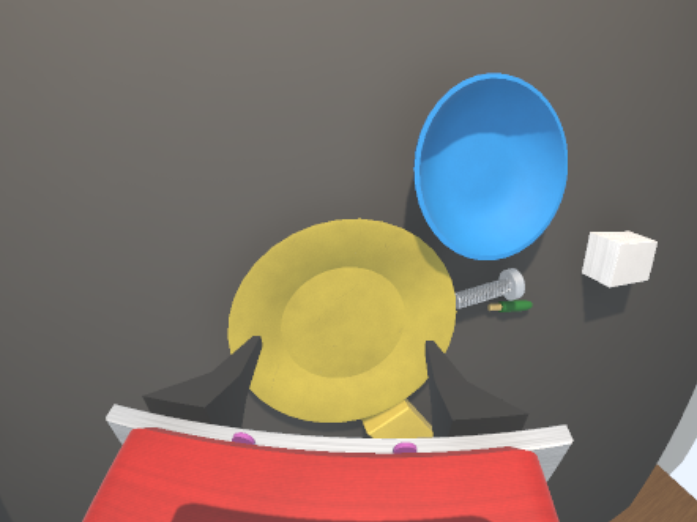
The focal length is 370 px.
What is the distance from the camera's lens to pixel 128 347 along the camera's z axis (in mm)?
215

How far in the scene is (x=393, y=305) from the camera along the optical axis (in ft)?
0.796

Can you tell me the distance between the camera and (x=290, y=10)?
6.75 inches

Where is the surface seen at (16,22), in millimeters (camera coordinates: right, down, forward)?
(-209, -142, 128)

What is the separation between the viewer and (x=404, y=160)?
21.6 centimetres

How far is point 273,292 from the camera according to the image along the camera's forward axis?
214mm

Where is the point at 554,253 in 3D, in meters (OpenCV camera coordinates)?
(0.166, -0.005, 0.267)

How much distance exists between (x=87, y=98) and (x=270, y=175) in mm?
122

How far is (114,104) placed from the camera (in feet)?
0.547

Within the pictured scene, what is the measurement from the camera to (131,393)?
22.6 cm

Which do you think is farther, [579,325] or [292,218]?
[579,325]

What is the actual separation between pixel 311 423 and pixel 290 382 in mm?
54

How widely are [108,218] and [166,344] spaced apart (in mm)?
89

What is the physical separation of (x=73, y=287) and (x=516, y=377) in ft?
1.184

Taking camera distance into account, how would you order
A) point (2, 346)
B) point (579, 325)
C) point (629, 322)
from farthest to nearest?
point (629, 322)
point (579, 325)
point (2, 346)

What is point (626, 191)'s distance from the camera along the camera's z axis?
26.8 cm
